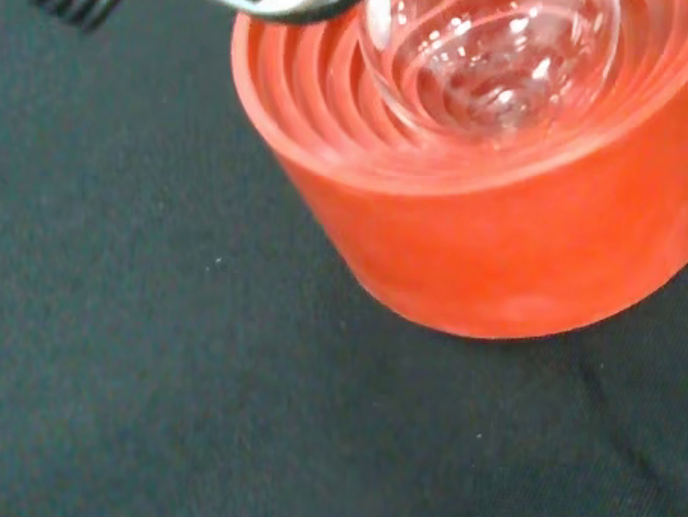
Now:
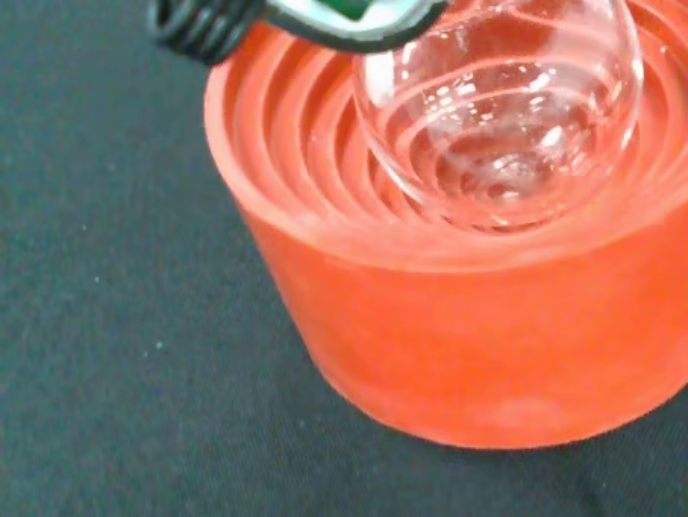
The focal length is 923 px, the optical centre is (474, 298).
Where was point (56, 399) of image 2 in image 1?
[136, 311]
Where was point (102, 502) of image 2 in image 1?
[181, 396]
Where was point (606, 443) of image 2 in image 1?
[605, 328]
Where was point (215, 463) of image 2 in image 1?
[272, 359]
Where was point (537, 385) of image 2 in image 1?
[534, 283]
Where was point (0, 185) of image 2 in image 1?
[70, 123]
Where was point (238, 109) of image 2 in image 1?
[261, 54]
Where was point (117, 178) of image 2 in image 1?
[170, 110]
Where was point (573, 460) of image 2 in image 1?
[575, 344]
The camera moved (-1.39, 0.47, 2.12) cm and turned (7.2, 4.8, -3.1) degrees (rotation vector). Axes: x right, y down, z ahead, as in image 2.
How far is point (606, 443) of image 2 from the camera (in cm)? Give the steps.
Match in image 1: (605, 328)
Lens distortion: small
Corrected for the turn = (605, 328) rotated by (-7.2, -4.8, 3.1) degrees = (523, 449)
Disparity in x = 523 - 606 = -83 px
Pixels from centre = 523 - 474 = 49 px
Depth = (focal length * move right - pixels from centre * move ahead) / disparity = (923 * (-1.39) - 49 * 2.12) / (-83) = (-1282.97 - 103.88) / (-83) = -1386.85 / (-83) = 16.7 cm
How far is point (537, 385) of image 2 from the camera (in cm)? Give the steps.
Match in image 1: (534, 283)
Lens distortion: small
Corrected for the turn = (534, 283) rotated by (-7.2, -4.8, 3.1) degrees = (454, 401)
Disparity in x = 454 - 537 = -83 px
Pixels from centre = 454 - 474 = -20 px
Depth = (focal length * move right - pixels from centre * move ahead) / disparity = (923 * (-1.39) - (-20) * 2.12) / (-83) = (-1282.97 - (-42.4)) / (-83) = -1240.57 / (-83) = 14.9 cm
